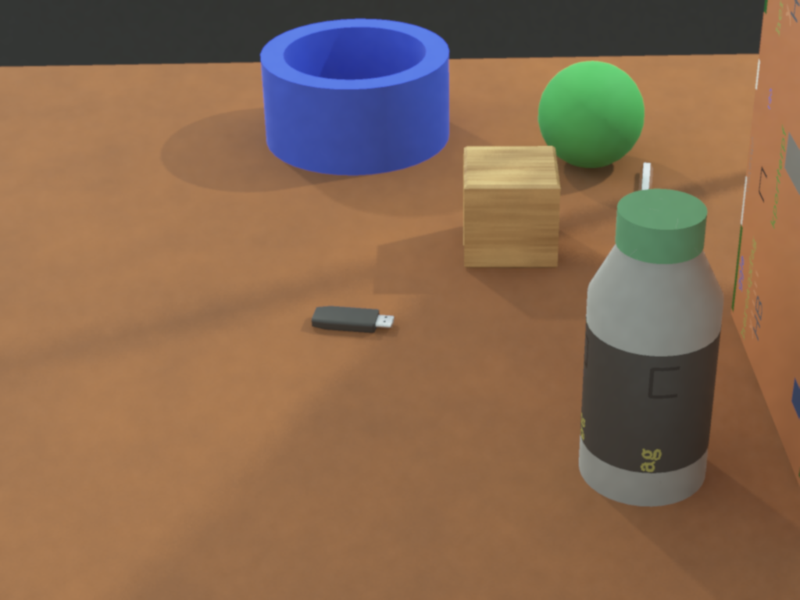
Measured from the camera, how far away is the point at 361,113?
2.496 ft

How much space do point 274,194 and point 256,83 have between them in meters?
0.148

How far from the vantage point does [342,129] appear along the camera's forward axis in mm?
765

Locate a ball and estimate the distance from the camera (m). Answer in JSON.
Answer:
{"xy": [591, 114], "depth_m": 0.745}

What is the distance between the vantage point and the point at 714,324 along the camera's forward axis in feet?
1.678

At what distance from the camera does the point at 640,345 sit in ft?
1.664

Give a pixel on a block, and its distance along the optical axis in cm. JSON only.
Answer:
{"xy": [511, 207], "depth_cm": 67.4}

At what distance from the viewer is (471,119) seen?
0.836 metres

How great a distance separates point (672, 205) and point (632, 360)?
5.4 cm

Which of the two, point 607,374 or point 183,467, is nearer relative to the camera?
point 607,374

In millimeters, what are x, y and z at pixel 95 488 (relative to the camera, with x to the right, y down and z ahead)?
(-113, 70, 556)

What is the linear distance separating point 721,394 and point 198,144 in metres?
0.343

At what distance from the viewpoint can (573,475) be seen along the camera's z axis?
55.7cm

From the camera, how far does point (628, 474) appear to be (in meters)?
0.535

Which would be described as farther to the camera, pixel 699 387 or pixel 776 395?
pixel 776 395

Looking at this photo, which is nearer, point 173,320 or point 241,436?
point 241,436

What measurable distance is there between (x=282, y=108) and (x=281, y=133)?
15 mm

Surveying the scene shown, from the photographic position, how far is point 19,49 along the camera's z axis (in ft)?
4.219

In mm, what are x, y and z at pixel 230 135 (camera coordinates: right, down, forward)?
(-93, -90, 824)
